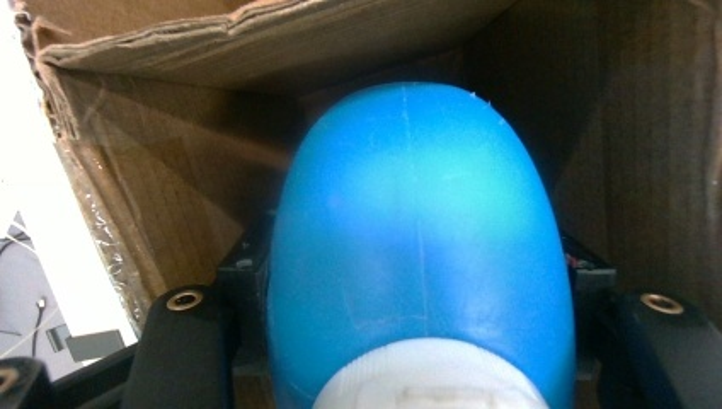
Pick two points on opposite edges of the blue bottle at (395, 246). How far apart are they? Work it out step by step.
Real span ≈ 5.9 cm
Opposite edges: (271, 246), (561, 246)
Apparent span = 561 - 271 = 290 px
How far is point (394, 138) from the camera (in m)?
0.073
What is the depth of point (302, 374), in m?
0.067
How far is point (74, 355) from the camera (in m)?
0.296
